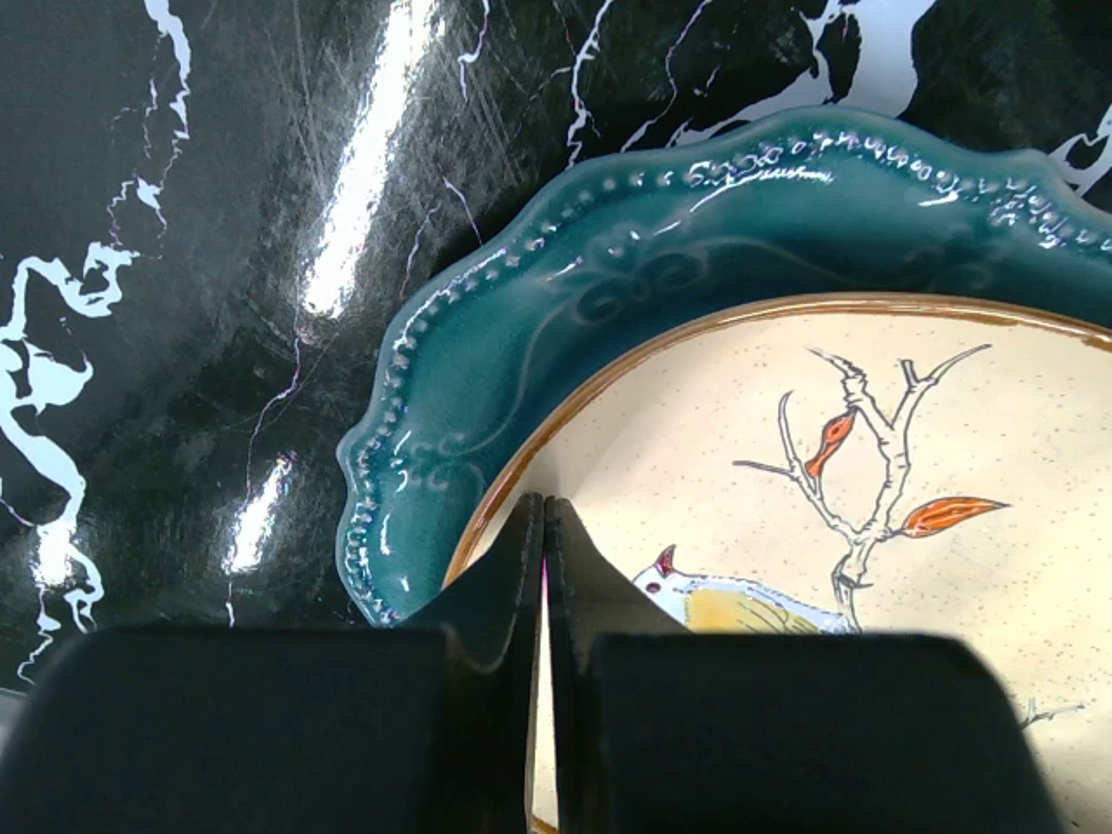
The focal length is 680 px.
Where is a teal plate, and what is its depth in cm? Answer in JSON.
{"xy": [574, 297], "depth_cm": 13.4}
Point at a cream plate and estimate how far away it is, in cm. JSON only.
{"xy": [834, 504], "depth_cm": 15.5}
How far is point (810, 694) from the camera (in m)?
0.034
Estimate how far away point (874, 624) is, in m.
0.170
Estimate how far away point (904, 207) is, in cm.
12.1
